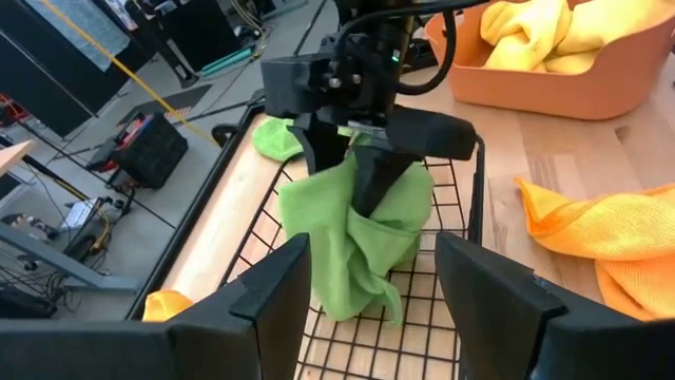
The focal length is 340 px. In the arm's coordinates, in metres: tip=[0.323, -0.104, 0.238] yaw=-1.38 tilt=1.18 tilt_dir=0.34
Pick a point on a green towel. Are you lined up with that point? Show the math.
Green towel: pixel (359, 243)
Spot straight below the gripper: below the picture
Offset right in the picture ≈ -0.042 m
Offset up in the picture ≈ 0.113 m
Picture right, in the arm's axes = (cos(yaw), sin(yaw)) = (cos(-1.38), sin(-1.38)) = (0.190, -0.982)
Picture up, in the arm's axes = (-sin(yaw), cos(yaw)) = (0.982, 0.190)
Move = offset right * picture right + offset up * picture up = -0.042 * (0.190, -0.982) + 0.113 * (0.982, 0.190) = (0.103, 0.063) m
New position = tip + move = (0.323, -0.104) + (0.103, 0.063) = (0.426, -0.041) m
Distance to move = sqrt(0.103^2 + 0.063^2) = 0.121 m
Lined up (within 0.02 m)? 0.121 >= 0.02, so no
